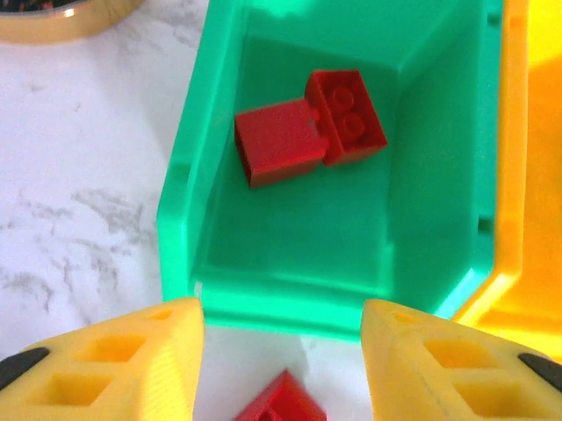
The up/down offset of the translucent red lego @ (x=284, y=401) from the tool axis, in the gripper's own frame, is 9 centimeters down.
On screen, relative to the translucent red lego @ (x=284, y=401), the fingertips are higher.
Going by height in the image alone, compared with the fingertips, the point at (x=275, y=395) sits lower.
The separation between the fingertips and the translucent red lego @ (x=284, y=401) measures 9 centimeters.
